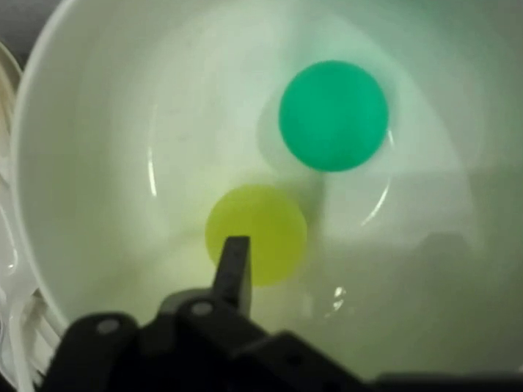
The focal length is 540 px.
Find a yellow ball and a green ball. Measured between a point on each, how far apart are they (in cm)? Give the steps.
Yellow ball: at (276, 238), depth: about 21.6 cm
Green ball: at (333, 117), depth: about 20.4 cm
Offset across the image: about 5.2 cm
Depth offset = 21.6 - 20.4 = 1.2 cm
Total distance = sqrt(offset across the image^2 + depth offset^2) = sqrt(5.2^2 + 1.2^2) = 5.3 cm
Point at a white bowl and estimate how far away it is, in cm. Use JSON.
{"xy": [147, 103], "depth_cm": 21.0}
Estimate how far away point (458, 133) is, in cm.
20.4
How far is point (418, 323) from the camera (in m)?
0.211
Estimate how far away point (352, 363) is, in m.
0.213
